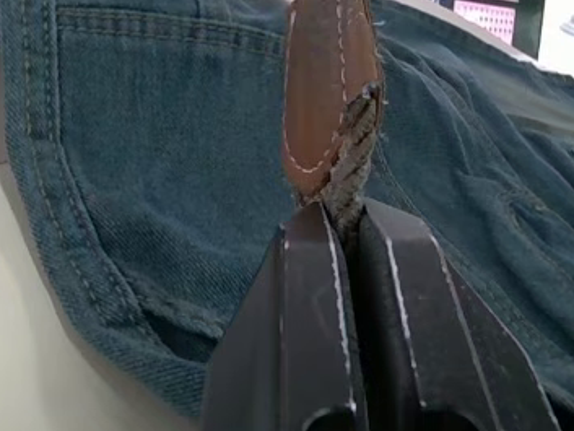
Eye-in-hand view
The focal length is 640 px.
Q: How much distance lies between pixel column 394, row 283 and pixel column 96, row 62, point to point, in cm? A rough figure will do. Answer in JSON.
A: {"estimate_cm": 18}
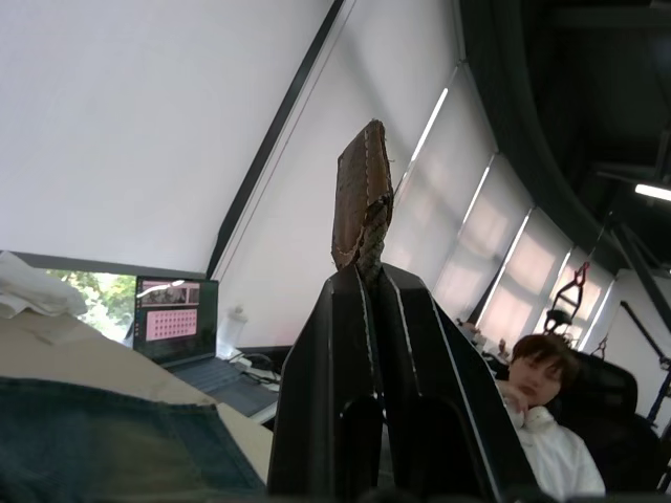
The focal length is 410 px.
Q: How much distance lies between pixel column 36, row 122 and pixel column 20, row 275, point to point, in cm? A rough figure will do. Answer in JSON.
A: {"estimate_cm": 34}
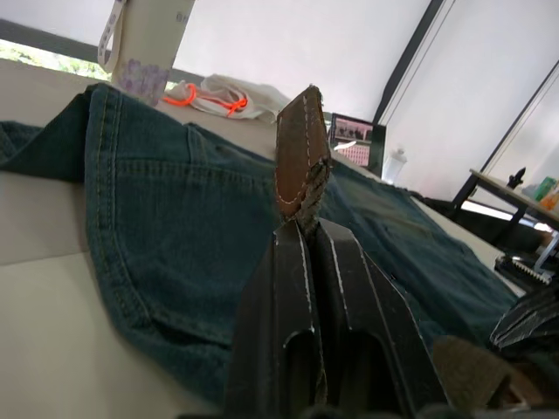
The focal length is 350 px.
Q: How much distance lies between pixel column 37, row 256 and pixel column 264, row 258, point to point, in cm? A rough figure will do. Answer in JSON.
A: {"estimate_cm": 17}
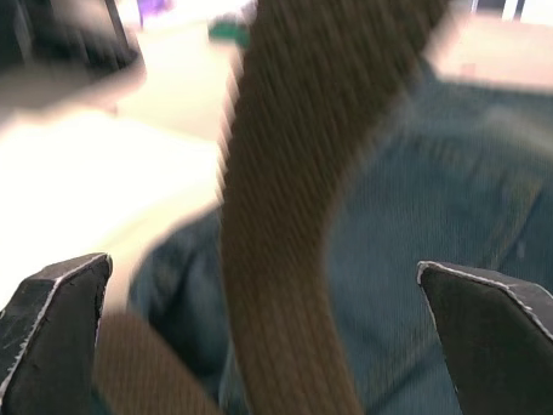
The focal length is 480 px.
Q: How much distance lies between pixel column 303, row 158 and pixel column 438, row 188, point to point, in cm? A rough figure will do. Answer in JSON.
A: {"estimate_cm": 21}
